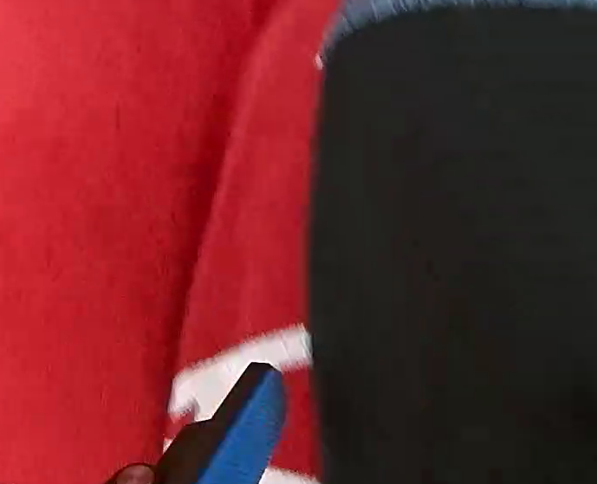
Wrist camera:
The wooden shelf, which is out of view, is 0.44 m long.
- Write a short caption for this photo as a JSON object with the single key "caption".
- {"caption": "A blue-faced gripper finger near red fabric with a white stripe and a large black item"}
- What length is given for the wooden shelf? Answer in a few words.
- 0.44 m long
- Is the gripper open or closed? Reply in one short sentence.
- It can't be told, because the whole gripper isn't clearly in view.
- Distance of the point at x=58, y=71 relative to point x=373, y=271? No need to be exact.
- 215 mm.
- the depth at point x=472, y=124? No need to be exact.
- 135 mm.
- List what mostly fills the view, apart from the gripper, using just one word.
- Cloth
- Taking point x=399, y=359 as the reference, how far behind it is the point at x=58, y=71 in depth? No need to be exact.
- 130 mm.
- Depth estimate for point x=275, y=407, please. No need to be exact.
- 112 mm.
